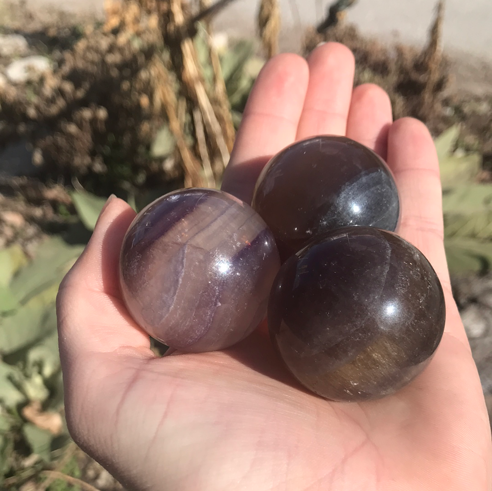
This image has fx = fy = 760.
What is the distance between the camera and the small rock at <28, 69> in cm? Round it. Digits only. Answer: 105
